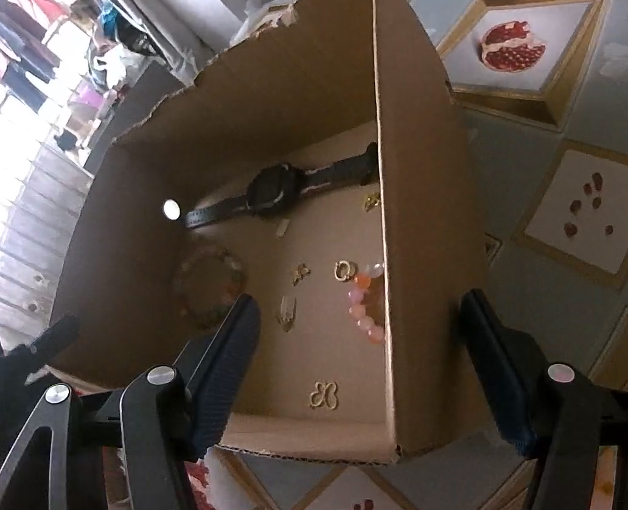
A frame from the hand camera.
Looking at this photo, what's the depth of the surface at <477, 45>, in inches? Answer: 9.2
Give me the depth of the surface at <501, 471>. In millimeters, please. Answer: 134
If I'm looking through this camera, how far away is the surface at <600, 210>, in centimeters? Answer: 14.0
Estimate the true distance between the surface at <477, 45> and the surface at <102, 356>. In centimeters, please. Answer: 39.8
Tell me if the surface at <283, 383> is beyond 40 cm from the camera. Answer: nope
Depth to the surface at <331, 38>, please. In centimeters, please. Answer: 20.1
